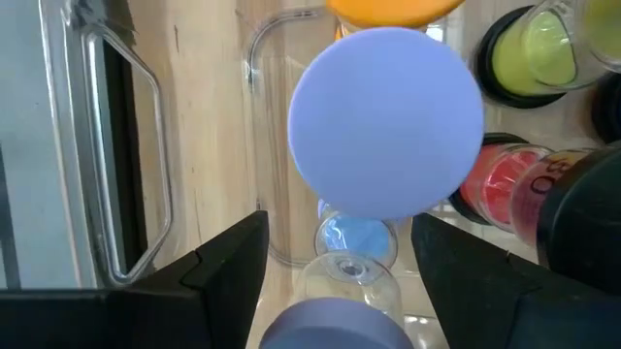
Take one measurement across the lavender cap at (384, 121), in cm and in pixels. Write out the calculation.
Real size ≈ 4.0 cm
Edge pixels: (380, 28), (390, 218)
Size in pixels = √((390 - 380)² + (218 - 28)²) = 190 px
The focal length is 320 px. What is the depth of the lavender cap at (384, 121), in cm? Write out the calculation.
Depth = focal length × real size / size in pixels = 320 × 4.0 / 190 = 6.7 cm
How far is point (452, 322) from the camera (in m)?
0.082
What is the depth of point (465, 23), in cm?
15.4
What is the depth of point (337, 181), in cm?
7.0
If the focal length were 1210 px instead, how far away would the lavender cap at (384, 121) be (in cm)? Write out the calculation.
Depth = focal length × real size / size in pixels = 1210 × 4.0 / 190 = 25.5 cm
